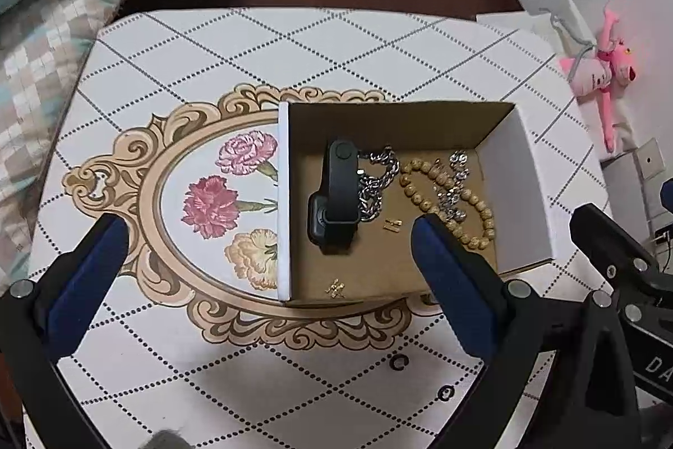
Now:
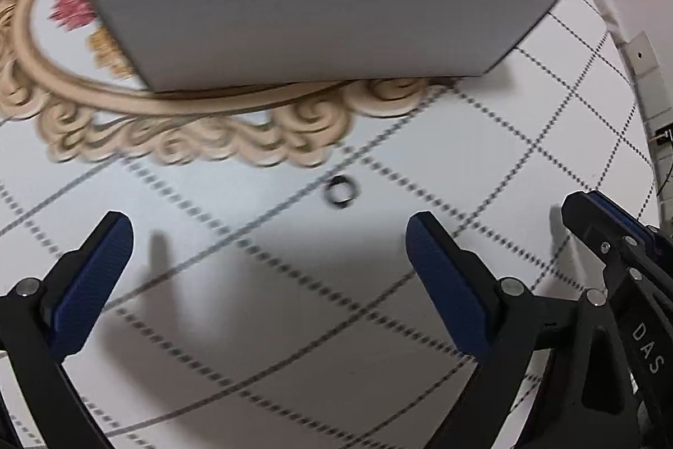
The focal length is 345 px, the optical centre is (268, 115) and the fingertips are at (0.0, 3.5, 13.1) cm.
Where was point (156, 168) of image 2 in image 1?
[288, 352]
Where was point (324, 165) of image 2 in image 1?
[391, 347]
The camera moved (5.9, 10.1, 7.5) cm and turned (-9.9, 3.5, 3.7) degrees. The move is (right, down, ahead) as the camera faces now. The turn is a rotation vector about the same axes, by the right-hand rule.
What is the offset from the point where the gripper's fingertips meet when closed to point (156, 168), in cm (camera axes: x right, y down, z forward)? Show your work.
Match in image 1: (288, 352)
Lens distortion: too large to triangulate
Depth ≈ 14.4 cm
Right of the camera ≈ -4.9 cm
Down from the camera ≈ 2.3 cm
Offset = (right, down, depth) - fingertips = (-4.9, 2.3, 14.4) - (0.0, 3.5, 13.1) = (-4.9, -1.2, 1.3) cm
Between the fingers? no
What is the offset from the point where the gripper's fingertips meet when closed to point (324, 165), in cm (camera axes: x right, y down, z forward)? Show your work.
Match in image 1: (391, 347)
Lens distortion: too large to triangulate
Depth ≈ 14.5 cm
Right of the camera = (x - centre x) * depth / focal length = (324 - 268) * 14.5 / 345 = 2.4 cm
Down from the camera = (y - centre y) * depth / focal length = (165 - 115) * 14.5 / 345 = 2.1 cm
Offset = (right, down, depth) - fingertips = (2.4, 2.1, 14.5) - (0.0, 3.5, 13.1) = (2.4, -1.4, 1.4) cm
Between the fingers? no
